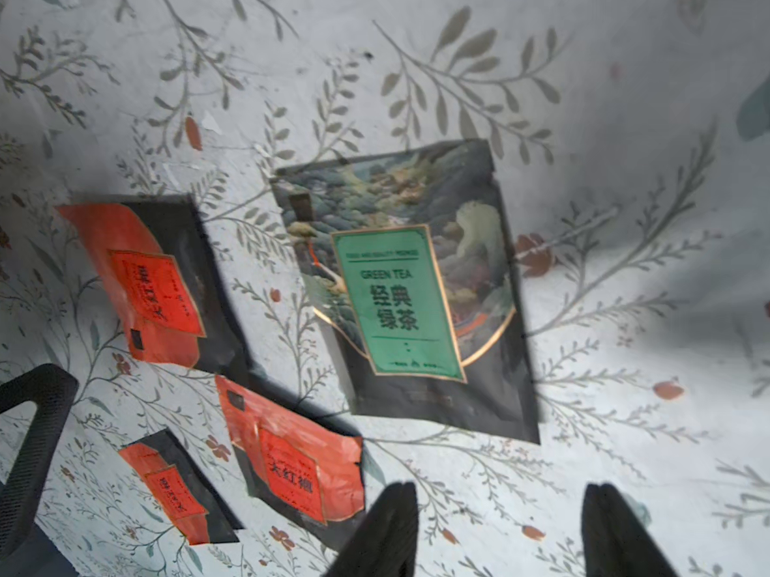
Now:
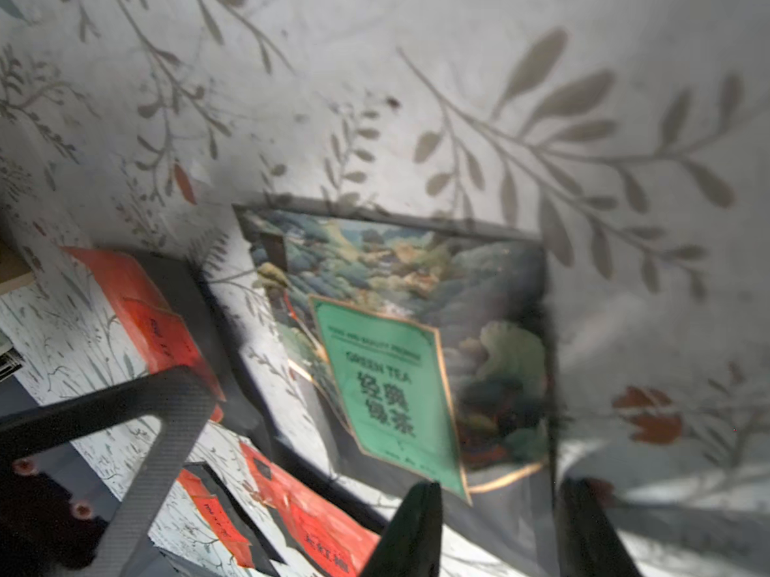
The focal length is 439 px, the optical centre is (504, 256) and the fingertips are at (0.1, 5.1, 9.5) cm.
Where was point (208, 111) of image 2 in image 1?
[226, 71]
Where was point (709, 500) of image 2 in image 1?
[571, 311]
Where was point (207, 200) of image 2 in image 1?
[213, 145]
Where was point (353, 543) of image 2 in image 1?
[318, 451]
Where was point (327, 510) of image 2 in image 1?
[297, 425]
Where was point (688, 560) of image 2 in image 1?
[566, 368]
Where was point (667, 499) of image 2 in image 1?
[549, 319]
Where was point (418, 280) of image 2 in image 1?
[411, 191]
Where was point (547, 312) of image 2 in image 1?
[497, 185]
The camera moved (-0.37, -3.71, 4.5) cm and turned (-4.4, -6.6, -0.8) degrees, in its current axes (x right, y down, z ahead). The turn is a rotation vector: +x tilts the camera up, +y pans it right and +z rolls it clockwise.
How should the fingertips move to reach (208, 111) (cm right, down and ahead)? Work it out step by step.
In image 1: (226, 71)
Lens distortion: small
Without the rotation = (226, 71) rotated by (4.4, 6.6, 0.8) degrees = (287, 40)
Shift in x = 287 − 208 = 79 px
Pixels from centre = 287 − 504 = -217 px
Depth = (focal length × move right − pixels from centre × move ahead) / shift = (439 × (-0.37) − (-217) × 4.5) / 79 = (-162.43 − (-976.5)) / 79 = 814.07 / 79 = 10.3 cm
Right of the camera ≈ -6.9 cm
Down from the camera ≈ -3.2 cm
From the fingertips = (right, down, depth) − fingertips = (-6.9, -3.2, 10.3) − (0.1, 5.1, 9.5) = (-7.0, -8.3, 0.8) cm
Between the fingers? no
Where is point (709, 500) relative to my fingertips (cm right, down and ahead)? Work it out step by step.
In image 1: (571, 311)
Lens distortion: small
Without the rotation = (571, 311) rotated by (4.4, 6.6, 0.8) degrees = (623, 279)
Shift in y = 279 − 500 = -221 px
Pixels from centre = 279 − 256 = 23 px
Depth = (focal length × move down − pixels from centre × move ahead) / shift = (439 × (-3.71) − 23 × 4.5) / (-221) = (-1628.69 − 103.5) / (-221) = -1732.19 / (-221) = 7.8 cm
Right of the camera ≈ 3.7 cm
Down from the camera ≈ 4.1 cm
From the fingertips = (right, down, depth) − fingertips = (3.7, 4.1, 7.8) − (0.1, 5.1, 9.5) = (3.6, -1.0, -1.7) cm
Between the fingers? maybe
